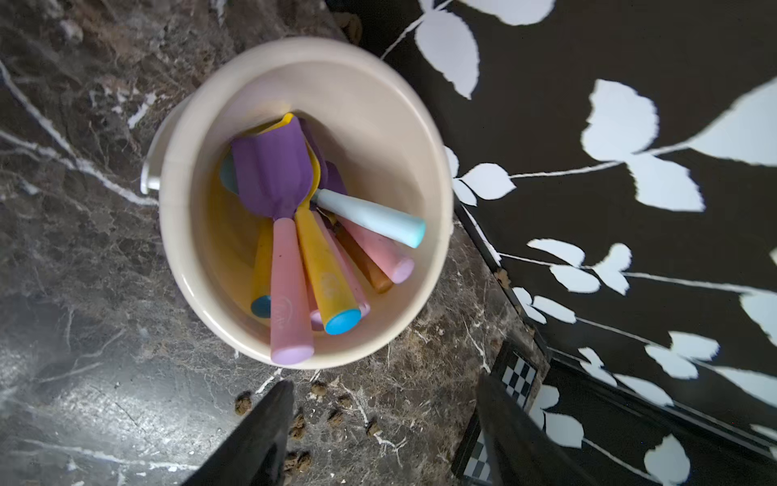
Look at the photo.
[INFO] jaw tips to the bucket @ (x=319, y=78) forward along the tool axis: 7 in
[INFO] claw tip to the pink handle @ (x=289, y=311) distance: 4 in
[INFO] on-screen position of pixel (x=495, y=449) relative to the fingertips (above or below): Below
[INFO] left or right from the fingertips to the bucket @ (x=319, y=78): Left
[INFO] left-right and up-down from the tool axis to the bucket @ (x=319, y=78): Left by 2 in, then up by 4 in
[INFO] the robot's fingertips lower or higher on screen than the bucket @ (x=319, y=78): Lower
